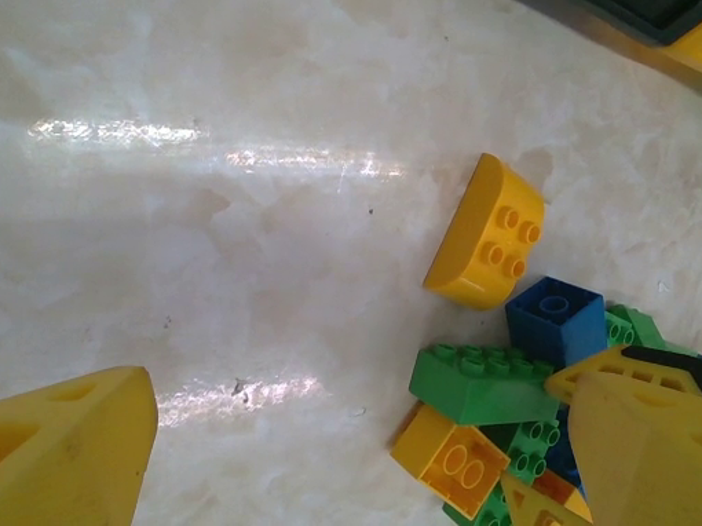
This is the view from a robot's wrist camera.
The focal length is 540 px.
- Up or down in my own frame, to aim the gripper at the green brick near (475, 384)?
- down
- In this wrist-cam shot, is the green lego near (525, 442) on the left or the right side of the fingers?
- right
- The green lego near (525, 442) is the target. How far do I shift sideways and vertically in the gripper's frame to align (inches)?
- 3.1in right, then 5.7in down
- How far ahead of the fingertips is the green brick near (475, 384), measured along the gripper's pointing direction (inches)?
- about 3.5in
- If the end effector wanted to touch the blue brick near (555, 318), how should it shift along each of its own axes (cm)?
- 8.9cm right, then 8.7cm down, then 13.2cm forward
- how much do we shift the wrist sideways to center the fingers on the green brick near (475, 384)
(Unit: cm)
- 4.4cm right
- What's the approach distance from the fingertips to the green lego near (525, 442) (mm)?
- about 111mm
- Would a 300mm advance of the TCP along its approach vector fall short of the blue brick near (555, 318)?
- no
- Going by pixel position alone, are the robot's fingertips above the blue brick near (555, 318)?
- no
